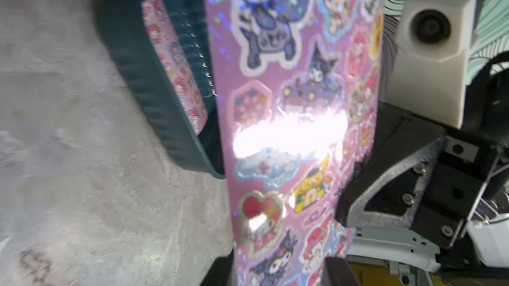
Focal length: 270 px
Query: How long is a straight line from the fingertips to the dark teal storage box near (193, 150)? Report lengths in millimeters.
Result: 232 millimeters
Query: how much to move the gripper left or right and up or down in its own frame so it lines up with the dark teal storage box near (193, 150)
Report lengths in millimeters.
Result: left by 96 millimeters / down by 85 millimeters
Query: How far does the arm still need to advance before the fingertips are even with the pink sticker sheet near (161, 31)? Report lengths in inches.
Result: 10.7 inches
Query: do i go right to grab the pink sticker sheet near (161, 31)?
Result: nope
